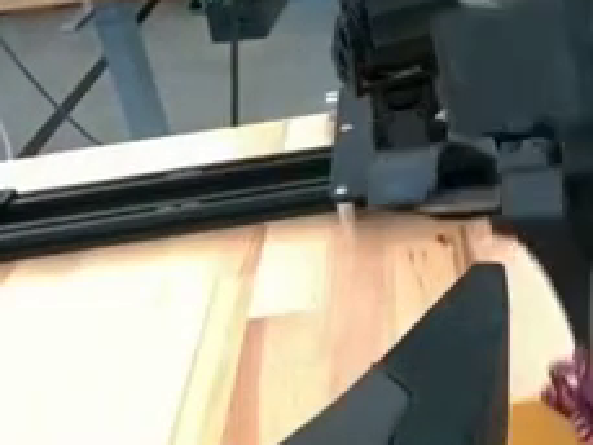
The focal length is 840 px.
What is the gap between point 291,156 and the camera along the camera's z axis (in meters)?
0.70

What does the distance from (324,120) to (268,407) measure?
35.0 centimetres

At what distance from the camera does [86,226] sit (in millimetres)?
678

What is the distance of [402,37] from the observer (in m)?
0.55

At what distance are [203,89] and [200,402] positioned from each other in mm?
2655

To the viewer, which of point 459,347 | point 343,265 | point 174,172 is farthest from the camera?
point 174,172

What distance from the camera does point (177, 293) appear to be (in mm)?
598

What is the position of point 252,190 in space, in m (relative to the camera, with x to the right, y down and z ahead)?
(-0.032, -0.026, 0.681)

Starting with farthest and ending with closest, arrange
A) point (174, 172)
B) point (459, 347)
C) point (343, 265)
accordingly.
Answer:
point (174, 172) → point (343, 265) → point (459, 347)

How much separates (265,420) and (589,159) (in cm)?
28.9

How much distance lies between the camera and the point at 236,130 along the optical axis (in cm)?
78.6

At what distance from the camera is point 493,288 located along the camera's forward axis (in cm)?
9.5

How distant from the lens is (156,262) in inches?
25.11

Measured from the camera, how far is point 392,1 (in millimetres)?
544

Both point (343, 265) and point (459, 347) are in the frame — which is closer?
point (459, 347)

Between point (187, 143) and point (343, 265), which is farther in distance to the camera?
point (187, 143)

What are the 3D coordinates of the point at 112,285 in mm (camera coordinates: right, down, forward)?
(-123, 43, 627)

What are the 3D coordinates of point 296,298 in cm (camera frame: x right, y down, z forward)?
(0.2, 4.9, 56.0)

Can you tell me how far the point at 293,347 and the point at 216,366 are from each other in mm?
46

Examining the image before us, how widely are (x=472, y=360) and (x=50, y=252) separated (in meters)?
0.64

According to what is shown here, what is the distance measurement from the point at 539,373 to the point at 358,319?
125 millimetres

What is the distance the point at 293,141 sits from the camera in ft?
2.42
